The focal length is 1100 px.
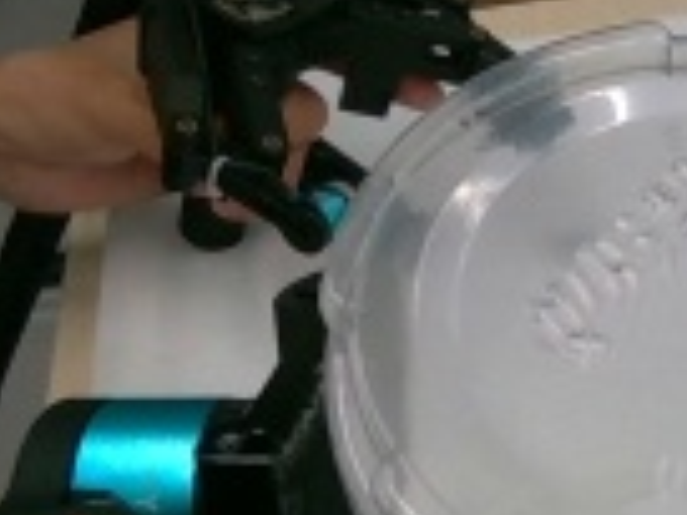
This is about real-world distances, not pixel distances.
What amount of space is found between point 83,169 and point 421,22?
12.3cm

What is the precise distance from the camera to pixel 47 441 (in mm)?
85

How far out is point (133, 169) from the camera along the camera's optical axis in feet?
1.289

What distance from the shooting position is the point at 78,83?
36.5 centimetres

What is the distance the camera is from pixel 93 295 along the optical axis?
416 millimetres

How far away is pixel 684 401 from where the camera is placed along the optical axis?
7.1 centimetres

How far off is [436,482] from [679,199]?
0.028 meters

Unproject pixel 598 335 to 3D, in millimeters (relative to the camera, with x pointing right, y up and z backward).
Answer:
(18, -5, -75)

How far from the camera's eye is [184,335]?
38.3cm

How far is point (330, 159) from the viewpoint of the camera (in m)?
0.307

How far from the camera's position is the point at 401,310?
0.078 meters

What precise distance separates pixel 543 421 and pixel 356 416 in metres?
0.013

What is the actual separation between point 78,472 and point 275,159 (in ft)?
0.750

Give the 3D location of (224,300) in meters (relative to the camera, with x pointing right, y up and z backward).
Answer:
(-0.039, -0.015, -0.396)

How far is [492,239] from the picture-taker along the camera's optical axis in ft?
0.262

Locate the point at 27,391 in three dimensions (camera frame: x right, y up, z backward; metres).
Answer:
(-0.355, -0.156, -1.360)
